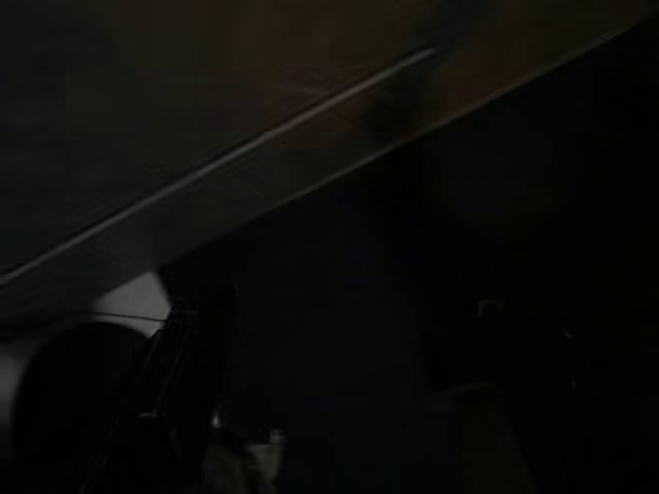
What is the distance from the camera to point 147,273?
0.645m

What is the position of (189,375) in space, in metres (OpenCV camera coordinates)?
(-0.026, 0.024, 0.075)

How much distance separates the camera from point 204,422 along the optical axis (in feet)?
0.265

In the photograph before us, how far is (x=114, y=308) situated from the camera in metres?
0.642

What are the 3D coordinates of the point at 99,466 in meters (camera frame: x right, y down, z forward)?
(-0.035, 0.033, 0.061)

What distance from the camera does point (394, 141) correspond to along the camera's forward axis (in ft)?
1.980

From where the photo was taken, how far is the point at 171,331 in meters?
0.080

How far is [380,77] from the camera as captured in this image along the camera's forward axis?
0.352m

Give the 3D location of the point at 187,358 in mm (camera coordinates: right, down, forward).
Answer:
(-27, 21, 76)

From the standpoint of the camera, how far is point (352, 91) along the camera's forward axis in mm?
347

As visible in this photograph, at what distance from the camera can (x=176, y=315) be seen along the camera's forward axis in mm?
84

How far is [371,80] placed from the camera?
346 millimetres
